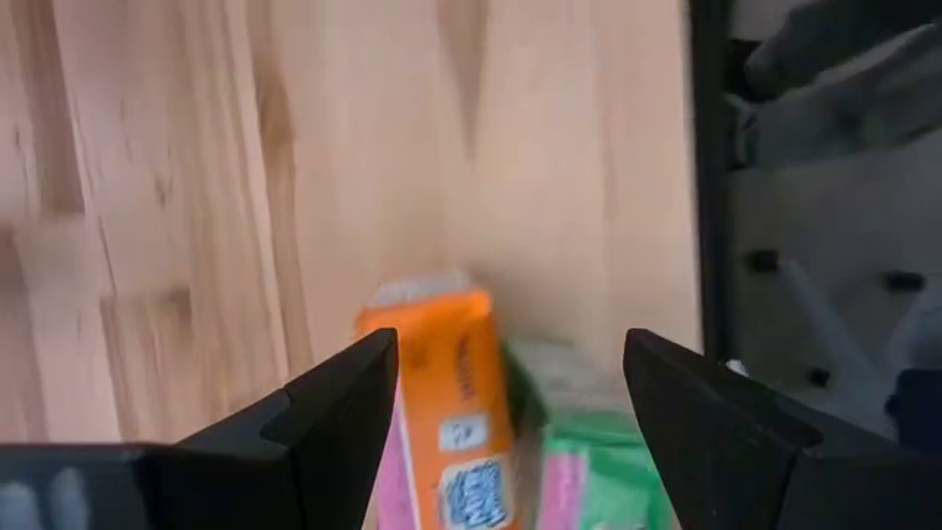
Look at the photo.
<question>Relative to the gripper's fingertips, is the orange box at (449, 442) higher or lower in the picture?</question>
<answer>lower</answer>
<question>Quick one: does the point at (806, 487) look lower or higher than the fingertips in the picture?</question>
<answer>lower</answer>
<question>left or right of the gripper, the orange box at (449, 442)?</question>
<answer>left</answer>
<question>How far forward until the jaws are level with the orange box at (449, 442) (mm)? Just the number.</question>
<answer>25</answer>
